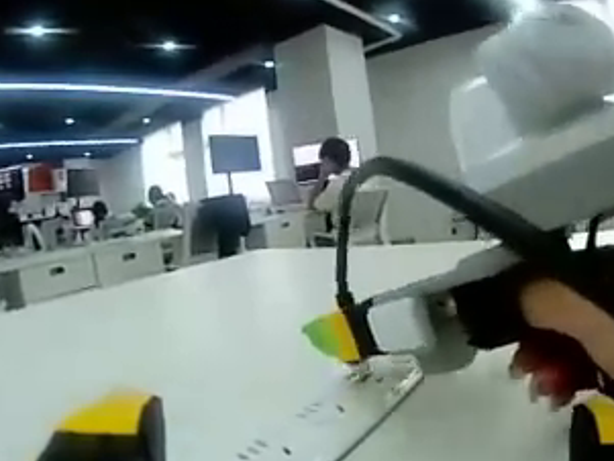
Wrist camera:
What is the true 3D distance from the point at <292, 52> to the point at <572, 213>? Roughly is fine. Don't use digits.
Four hundred eighty-two centimetres.
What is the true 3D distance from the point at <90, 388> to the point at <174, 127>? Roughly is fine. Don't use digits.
Six hundred nineteen centimetres.
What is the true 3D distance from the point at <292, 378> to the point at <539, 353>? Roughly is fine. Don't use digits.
Seventeen centimetres.
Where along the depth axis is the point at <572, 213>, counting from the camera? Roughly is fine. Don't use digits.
Twelve centimetres.
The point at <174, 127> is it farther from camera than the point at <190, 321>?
Yes.
